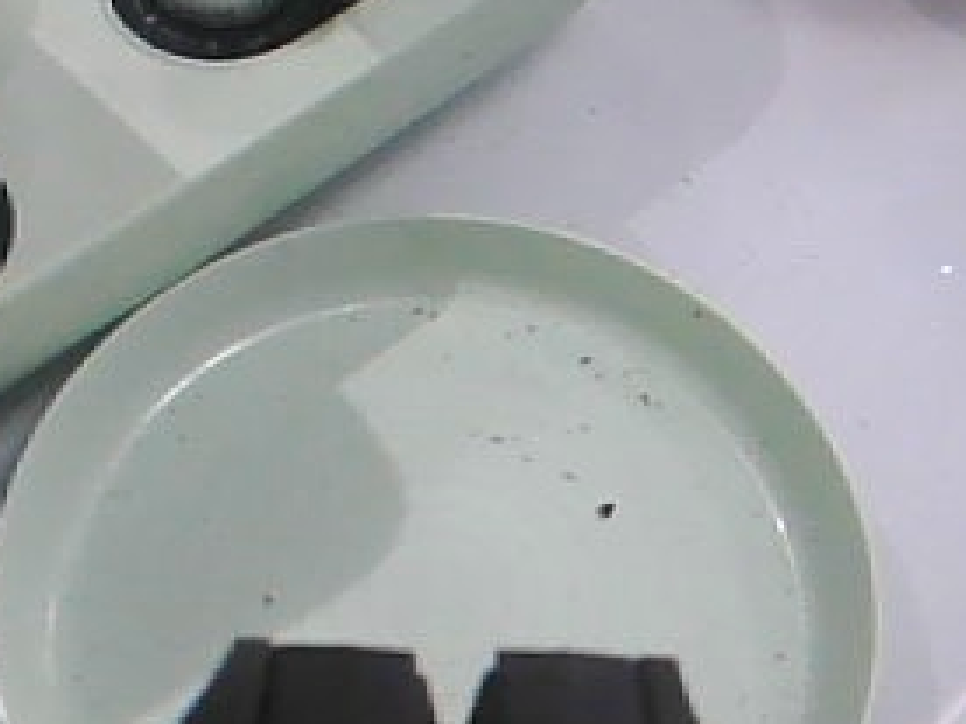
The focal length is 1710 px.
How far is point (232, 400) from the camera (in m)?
0.39
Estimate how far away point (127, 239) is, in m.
0.36
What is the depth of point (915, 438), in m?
0.41
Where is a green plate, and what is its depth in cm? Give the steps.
Pixel: (449, 442)
Opposite edges: (3, 517), (867, 551)
Span in the image = √((867 - 3)² + (551 - 517)²) = 865 px
Real span ≈ 18.3 cm
Distance = focal length · real span / span in the image = 1710 · 18.3 / 865 = 36.2 cm
